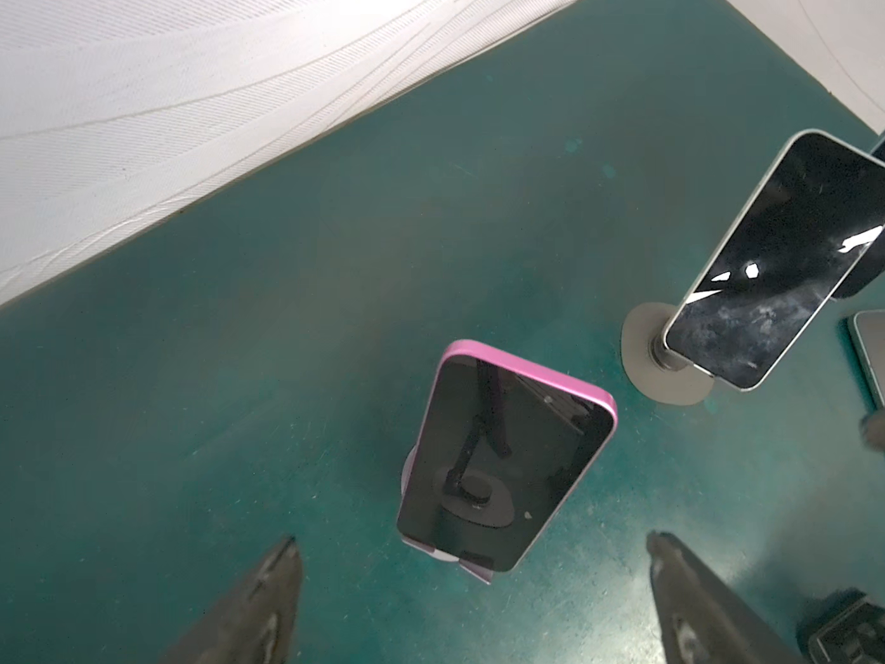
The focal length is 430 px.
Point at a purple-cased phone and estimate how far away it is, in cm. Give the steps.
Position in the image: (517, 424)
Edge pixels: (418, 437), (568, 494)
Apparent span = √((568 − 418)² + (494 − 437)²) = 160 px
Real span ≈ 6.8 cm
Distance = focal length × real span / apparent span = 430 × 6.8 / 160 = 18.3 cm
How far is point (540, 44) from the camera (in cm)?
45.2
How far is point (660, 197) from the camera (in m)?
0.408
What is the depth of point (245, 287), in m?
0.332
